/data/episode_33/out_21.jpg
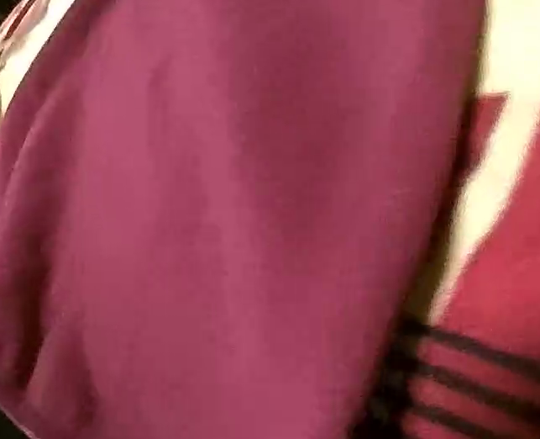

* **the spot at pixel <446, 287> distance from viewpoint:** 0.11 meters
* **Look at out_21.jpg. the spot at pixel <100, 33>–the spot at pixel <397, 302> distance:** 0.29 meters
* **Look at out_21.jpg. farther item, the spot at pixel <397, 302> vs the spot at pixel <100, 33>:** the spot at pixel <100, 33>
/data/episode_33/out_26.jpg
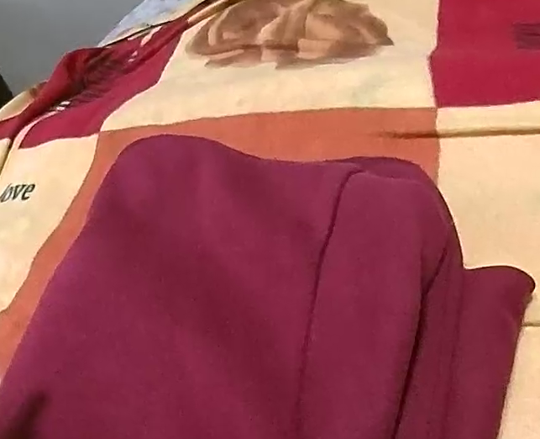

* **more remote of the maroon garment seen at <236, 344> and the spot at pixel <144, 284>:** the spot at pixel <144, 284>
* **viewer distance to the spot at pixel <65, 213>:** 0.37 meters
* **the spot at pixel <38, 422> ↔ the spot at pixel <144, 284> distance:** 0.07 meters
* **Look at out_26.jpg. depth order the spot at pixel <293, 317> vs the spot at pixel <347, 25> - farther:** the spot at pixel <347, 25>
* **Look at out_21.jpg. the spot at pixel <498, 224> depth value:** 0.10 meters
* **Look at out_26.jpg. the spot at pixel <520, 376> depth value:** 0.18 meters
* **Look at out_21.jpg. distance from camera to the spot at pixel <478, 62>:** 0.13 meters
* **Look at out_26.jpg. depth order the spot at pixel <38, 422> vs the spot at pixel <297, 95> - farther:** the spot at pixel <297, 95>
